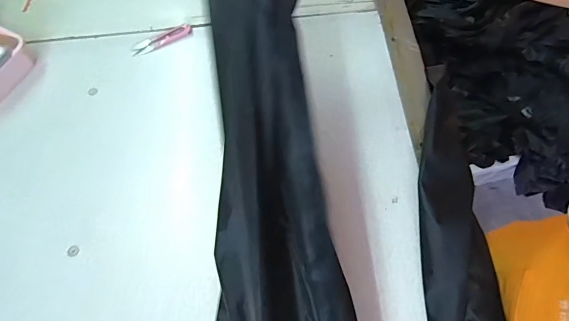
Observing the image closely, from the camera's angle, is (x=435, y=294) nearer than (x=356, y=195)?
Yes

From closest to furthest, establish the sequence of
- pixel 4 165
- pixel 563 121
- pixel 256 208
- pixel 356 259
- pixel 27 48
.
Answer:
pixel 256 208 < pixel 356 259 < pixel 4 165 < pixel 27 48 < pixel 563 121

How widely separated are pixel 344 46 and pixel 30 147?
0.49m

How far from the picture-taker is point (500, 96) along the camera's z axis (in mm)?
996

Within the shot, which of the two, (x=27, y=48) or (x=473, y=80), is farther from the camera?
(x=473, y=80)

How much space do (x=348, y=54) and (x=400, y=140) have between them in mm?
164

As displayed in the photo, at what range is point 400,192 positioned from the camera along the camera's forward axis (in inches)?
18.78

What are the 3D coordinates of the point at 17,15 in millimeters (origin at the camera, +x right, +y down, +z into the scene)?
(-452, -246, 616)

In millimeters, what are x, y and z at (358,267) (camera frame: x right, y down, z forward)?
(90, 129, 434)

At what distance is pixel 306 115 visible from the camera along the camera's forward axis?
1.040ft

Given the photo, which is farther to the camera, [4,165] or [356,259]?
[4,165]

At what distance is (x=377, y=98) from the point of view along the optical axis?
536 millimetres

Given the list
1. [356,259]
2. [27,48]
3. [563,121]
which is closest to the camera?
[356,259]

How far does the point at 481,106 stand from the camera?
981 millimetres

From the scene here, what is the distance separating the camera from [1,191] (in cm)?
49.9

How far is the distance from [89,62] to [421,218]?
0.55 meters

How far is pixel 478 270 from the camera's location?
43.2cm

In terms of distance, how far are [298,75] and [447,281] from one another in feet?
0.95

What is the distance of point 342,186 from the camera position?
1.563 feet

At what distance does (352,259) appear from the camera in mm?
438

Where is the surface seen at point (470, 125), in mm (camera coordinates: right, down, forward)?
(522, -98, 1005)

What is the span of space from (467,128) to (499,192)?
0.44m

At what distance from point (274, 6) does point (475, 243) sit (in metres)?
0.38
